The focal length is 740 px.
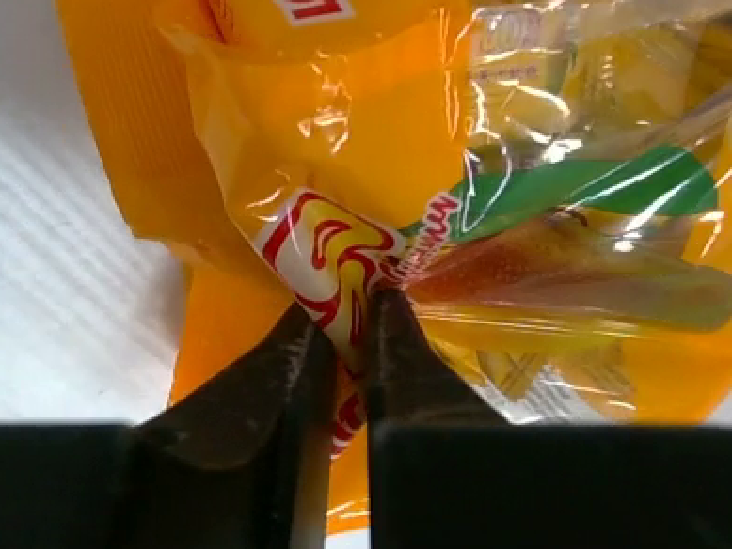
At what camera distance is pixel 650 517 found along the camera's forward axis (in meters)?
0.032

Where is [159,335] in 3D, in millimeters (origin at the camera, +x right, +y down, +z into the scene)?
(-53, 15, 192)

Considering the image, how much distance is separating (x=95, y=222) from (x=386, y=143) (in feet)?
0.311

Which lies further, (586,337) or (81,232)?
(81,232)

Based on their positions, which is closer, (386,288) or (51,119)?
(386,288)

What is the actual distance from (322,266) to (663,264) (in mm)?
71

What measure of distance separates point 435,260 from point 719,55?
0.056 meters

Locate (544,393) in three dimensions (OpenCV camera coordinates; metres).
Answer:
(0.037, 0.024, 0.153)

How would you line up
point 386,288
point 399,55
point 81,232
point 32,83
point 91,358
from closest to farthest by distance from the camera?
point 399,55, point 386,288, point 32,83, point 81,232, point 91,358

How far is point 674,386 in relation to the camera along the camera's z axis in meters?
0.171

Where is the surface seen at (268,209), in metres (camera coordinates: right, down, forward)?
(-0.013, -0.009, 0.100)

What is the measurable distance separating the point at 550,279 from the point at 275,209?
5.7 cm

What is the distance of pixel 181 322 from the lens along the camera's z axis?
0.192 metres

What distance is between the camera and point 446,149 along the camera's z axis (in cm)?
10.1

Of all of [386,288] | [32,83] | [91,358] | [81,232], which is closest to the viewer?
[386,288]

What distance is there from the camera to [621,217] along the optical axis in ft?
0.419

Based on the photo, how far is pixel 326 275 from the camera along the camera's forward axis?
10.7cm

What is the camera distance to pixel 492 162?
110 millimetres

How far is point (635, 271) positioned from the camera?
138 mm

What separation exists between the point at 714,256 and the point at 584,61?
5.9cm

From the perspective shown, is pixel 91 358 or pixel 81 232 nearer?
pixel 81 232

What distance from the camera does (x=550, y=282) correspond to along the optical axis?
0.133 meters

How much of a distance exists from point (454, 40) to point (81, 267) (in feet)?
0.371
